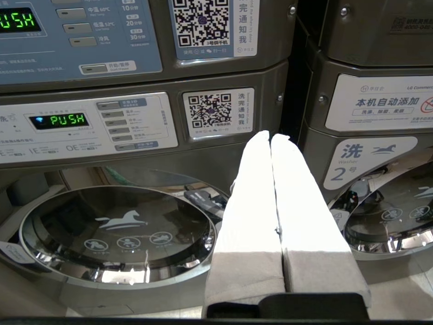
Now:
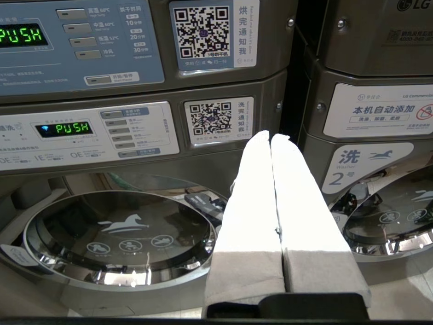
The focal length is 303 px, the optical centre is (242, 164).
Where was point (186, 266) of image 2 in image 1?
[185, 265]
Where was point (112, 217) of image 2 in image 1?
[111, 214]
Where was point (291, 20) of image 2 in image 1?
[292, 7]
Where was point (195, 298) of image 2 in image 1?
[195, 297]
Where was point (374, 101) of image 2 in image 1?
[377, 93]
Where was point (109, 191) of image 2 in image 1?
[107, 186]
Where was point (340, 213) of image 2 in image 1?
[342, 210]
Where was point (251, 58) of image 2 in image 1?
[252, 47]
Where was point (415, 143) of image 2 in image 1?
[419, 137]
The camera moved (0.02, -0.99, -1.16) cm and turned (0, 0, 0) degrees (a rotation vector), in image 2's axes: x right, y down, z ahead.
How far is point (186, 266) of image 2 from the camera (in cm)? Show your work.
Same point in image 1: (185, 265)
Lens distortion: small
With the camera's turn undone = (185, 265) rotated by (0, 0, 0) degrees = (185, 265)
Disparity in x = 185 - 186 = -1 px, too small to triangulate
Depth by eye ~ 85.3 cm
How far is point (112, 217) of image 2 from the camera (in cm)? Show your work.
Same point in image 1: (111, 214)
Lens distortion: small
With the camera's turn undone = (111, 214) rotated by (0, 0, 0) degrees = (111, 214)
Disparity in y = 214 - 217 = -3 px, too small to triangulate
Depth by eye ~ 64.1 cm
